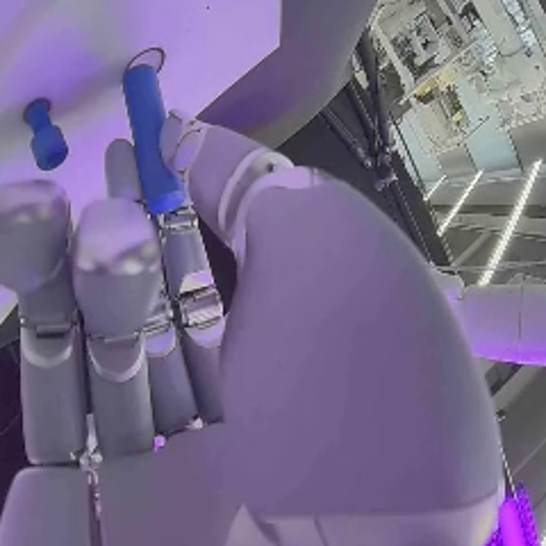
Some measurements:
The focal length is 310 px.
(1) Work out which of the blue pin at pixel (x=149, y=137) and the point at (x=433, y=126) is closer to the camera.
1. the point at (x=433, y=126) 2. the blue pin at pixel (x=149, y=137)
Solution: 2
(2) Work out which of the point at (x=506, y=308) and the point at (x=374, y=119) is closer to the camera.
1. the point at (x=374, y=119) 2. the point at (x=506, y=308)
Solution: 2
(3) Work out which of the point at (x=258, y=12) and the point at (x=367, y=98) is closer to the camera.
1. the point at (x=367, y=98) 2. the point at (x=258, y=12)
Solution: 2
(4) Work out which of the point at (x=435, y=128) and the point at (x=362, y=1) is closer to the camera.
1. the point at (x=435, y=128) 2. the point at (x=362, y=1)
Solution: 2
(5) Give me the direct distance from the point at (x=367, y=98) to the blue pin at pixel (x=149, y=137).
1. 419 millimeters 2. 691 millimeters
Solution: 2
